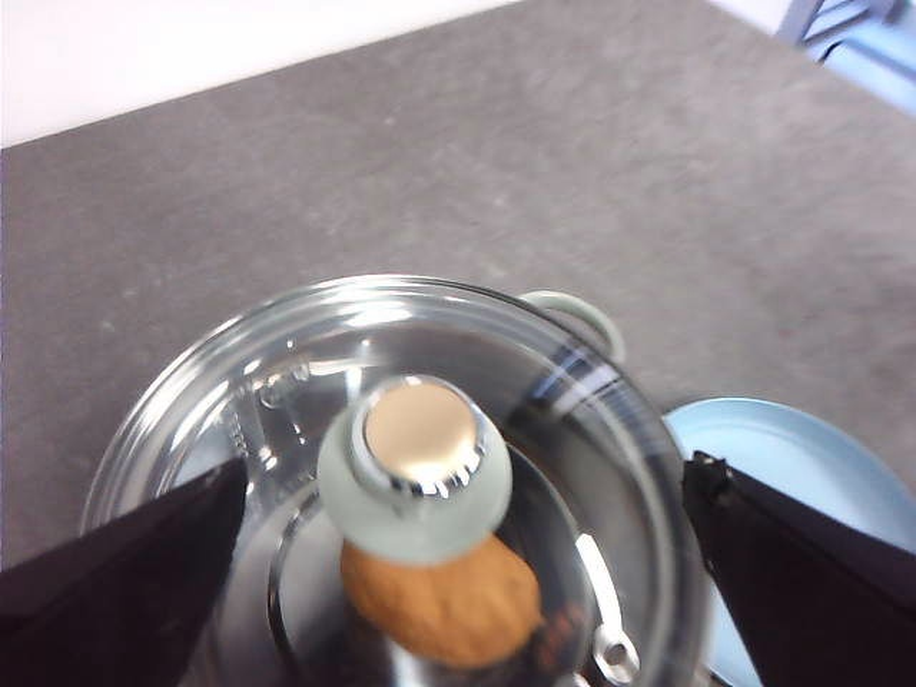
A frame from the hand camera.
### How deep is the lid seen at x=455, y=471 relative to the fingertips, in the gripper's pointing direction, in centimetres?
Around 7.1 cm forward.

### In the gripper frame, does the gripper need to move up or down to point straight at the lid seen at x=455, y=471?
You'd move down.

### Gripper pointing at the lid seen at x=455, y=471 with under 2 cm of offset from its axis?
Nope

